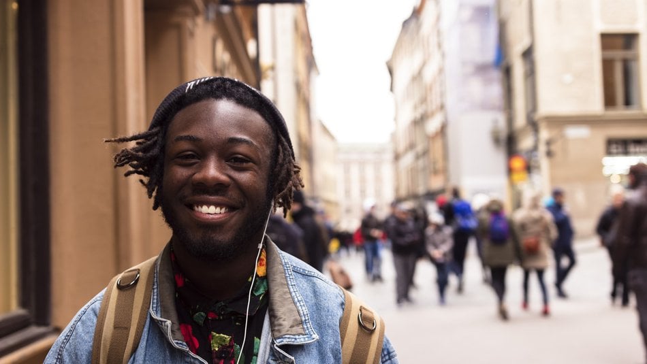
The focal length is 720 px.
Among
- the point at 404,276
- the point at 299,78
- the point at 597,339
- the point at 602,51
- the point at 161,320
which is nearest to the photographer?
the point at 161,320

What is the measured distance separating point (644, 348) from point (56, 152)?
5588mm

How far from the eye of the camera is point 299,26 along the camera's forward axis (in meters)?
47.4

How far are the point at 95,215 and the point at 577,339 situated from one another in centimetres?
567

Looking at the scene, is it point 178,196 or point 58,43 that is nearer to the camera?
point 178,196

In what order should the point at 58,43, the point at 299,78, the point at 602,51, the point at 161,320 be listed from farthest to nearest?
the point at 299,78
the point at 602,51
the point at 58,43
the point at 161,320

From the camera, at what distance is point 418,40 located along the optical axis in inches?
1833

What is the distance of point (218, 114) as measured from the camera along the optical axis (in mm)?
1693

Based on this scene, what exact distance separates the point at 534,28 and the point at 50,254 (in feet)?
64.1

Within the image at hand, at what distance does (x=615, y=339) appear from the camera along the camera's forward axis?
8.03m

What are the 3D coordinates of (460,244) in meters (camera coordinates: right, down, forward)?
(2.58, 1.18, 13.53)

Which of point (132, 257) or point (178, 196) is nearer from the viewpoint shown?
point (178, 196)

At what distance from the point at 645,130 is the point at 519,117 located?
5.52 meters

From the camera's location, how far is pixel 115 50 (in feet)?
16.3

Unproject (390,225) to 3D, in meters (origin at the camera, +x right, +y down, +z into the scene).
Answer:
(1.22, 0.80, 13.09)

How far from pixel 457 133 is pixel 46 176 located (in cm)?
2874

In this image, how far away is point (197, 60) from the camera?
27.8 feet

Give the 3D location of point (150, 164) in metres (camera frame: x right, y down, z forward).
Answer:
(-0.46, -0.05, 1.90)

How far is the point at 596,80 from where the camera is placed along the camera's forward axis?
21.8 meters

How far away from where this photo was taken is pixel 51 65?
4.76 meters

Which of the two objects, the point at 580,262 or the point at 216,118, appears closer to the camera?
the point at 216,118

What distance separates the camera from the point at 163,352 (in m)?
1.62

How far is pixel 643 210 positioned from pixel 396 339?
3387mm
